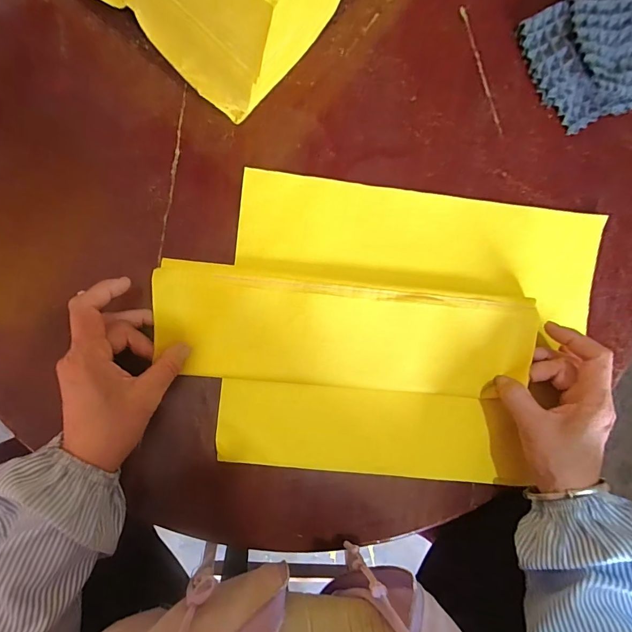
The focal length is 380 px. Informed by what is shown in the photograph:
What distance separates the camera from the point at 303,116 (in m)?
0.391

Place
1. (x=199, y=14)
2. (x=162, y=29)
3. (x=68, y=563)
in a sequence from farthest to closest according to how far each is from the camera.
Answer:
(x=162, y=29) > (x=199, y=14) > (x=68, y=563)

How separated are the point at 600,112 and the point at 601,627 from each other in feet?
1.510

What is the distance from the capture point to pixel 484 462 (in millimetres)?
392

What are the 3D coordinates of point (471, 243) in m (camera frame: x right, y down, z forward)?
(0.147, -0.065, 0.407)

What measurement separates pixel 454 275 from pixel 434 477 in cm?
20.1

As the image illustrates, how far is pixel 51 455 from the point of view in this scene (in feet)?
0.831

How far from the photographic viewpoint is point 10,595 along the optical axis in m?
0.216

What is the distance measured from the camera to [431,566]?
1.537ft

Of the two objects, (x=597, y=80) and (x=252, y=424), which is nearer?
(x=252, y=424)

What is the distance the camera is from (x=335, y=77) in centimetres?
40.2

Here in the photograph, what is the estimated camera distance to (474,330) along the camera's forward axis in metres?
0.383

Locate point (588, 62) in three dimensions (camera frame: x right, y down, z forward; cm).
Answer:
(25.0, -23.1, 43.1)

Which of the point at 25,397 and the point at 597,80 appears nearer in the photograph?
the point at 25,397

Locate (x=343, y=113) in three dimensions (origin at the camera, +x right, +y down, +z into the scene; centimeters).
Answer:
(2.2, -18.7, 40.0)

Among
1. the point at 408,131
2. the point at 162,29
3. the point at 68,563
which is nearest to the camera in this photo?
the point at 68,563

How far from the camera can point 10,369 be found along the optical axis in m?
0.313

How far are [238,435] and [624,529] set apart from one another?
0.313 m

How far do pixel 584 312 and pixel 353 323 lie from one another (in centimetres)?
24.2

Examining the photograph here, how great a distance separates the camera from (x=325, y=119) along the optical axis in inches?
15.55

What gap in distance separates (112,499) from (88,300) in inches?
6.24

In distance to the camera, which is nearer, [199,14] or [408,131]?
[199,14]

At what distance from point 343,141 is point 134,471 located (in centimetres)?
38.8
